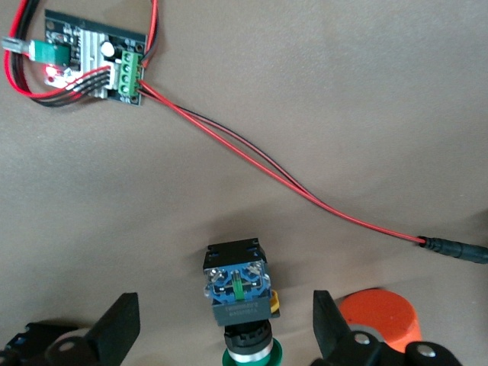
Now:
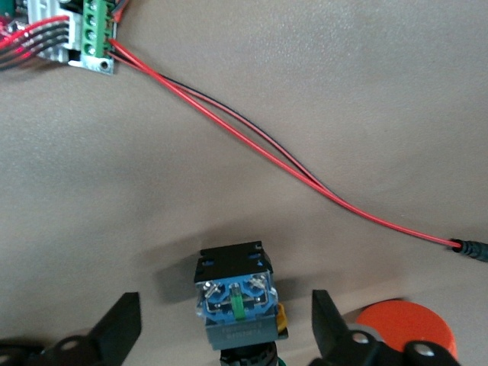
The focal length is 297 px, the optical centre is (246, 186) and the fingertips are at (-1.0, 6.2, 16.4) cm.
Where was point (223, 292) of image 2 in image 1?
[226, 278]
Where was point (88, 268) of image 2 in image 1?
[116, 261]
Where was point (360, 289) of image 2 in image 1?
[342, 279]
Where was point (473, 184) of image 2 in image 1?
[433, 190]
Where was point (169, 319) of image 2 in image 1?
[182, 302]
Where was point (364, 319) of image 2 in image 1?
[346, 306]
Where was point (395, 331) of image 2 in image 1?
[373, 316]
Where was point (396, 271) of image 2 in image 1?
[372, 264]
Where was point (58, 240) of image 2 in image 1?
[93, 237]
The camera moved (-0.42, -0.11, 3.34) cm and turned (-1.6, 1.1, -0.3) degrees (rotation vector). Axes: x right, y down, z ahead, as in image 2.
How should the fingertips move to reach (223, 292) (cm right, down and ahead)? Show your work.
Same point in image 1: (226, 278)
Lens distortion: small
With the camera's turn undone = (226, 278) rotated by (1.6, -1.1, 0.3) degrees = (220, 269)
Shift in y = 269 - 292 = -23 px
Pixels from centre = 269 - 186 = 83 px
Depth = (focal length · move down - pixels from centre · move ahead) / shift = (297 · (-0.11) - 83 · 3.34) / (-23) = (-32.67 - 277.22) / (-23) = -309.89 / (-23) = 13.5 cm
Right of the camera = (x - centre x) · depth / focal length = (223 - 246) · 13.5 / 297 = -1.0 cm
Down from the camera = (y - centre y) · depth / focal length = (292 - 186) · 13.5 / 297 = 4.8 cm
Offset = (right, down, depth) - fingertips = (-1.0, 4.8, 13.5) - (-1.0, 6.2, 16.4) = (0.0, -1.4, -2.9) cm
If I closed now, would that point be between the fingertips? maybe
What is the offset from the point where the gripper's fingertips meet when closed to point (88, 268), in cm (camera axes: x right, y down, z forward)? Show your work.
Same point in image 1: (116, 261)
Lens distortion: small
With the camera's turn undone = (116, 261) rotated by (1.6, -1.1, 0.3) degrees = (110, 252)
Shift in x = 110 - 88 = 22 px
Pixels from centre = 110 - 246 = -136 px
Depth = (focal length · move right - pixels from centre · move ahead) / shift = (297 · (-0.42) - (-136) · 3.34) / 22 = (-124.74 - (-454.24)) / 22 = 329.5 / 22 = 15.0 cm
Right of the camera = (x - centre x) · depth / focal length = (88 - 246) · 15.0 / 297 = -8.0 cm
Down from the camera = (y - centre y) · depth / focal length = (268 - 186) · 15.0 / 297 = 4.1 cm
Offset = (right, down, depth) - fingertips = (-8.0, 4.1, 15.0) - (-1.0, 6.2, 16.4) = (-7.0, -2.1, -1.4) cm
If I closed now, would that point be between the fingertips? no
